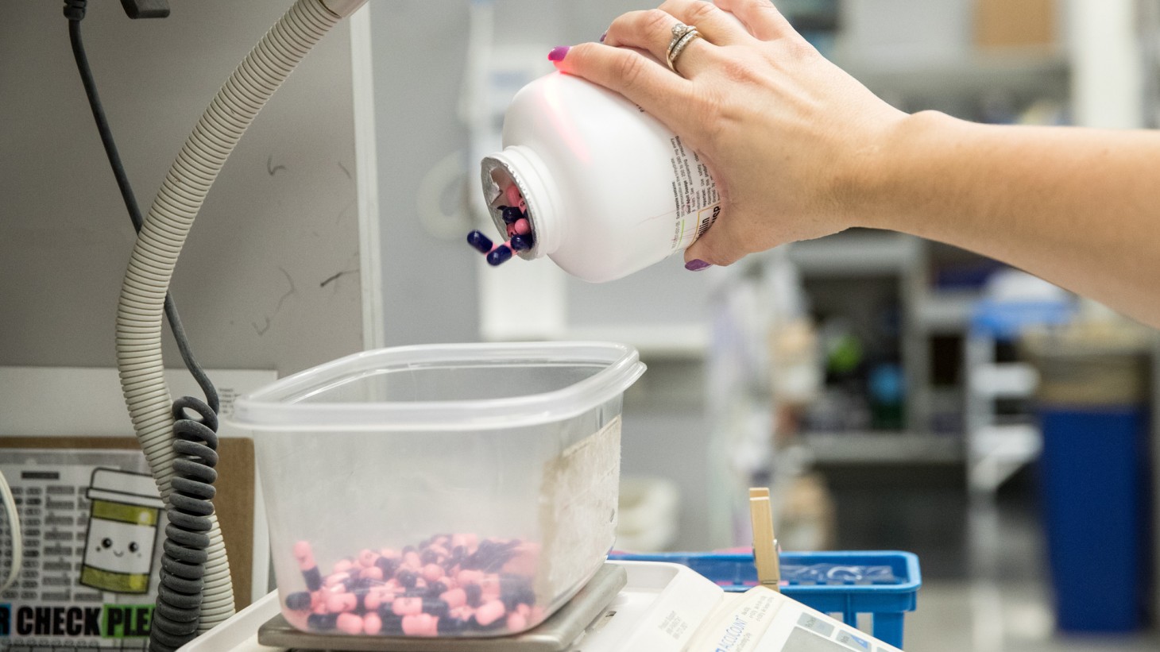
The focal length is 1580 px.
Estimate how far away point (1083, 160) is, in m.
0.660
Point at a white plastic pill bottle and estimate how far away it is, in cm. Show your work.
Location: (597, 179)
Edge pixels: (504, 123), (695, 237)
Apparent size = sqrt((695 - 504)**2 + (237 - 123)**2) = 222 px
Actual size ~ 10.0 cm
Distance from the camera = focal length * actual size / apparent size = 1580 * 10.0 / 222 = 71.2 cm
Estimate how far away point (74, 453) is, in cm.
84.6
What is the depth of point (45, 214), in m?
0.863
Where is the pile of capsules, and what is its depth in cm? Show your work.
Location: (420, 589)
Edge pixels: (285, 599), (529, 583)
Apparent size = sqrt((529 - 285)**2 + (599 - 583)**2) = 245 px
Actual size ~ 10.2 cm
Distance from the camera = focal length * actual size / apparent size = 1580 * 10.2 / 245 = 65.8 cm
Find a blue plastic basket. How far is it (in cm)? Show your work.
Location: (821, 594)
Edge pixels: (610, 555), (917, 596)
Apparent size = sqrt((917 - 610)**2 + (596 - 555)**2) = 310 px
Actual size ~ 15.4 cm
Distance from the camera = focal length * actual size / apparent size = 1580 * 15.4 / 310 = 78.5 cm
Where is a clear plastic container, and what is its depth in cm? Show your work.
Location: (440, 485)
Edge pixels: (269, 523), (617, 440)
Apparent size = sqrt((617 - 269)**2 + (523 - 440)**2) = 358 px
Actual size ~ 15.1 cm
Distance from the camera = focal length * actual size / apparent size = 1580 * 15.1 / 358 = 66.6 cm
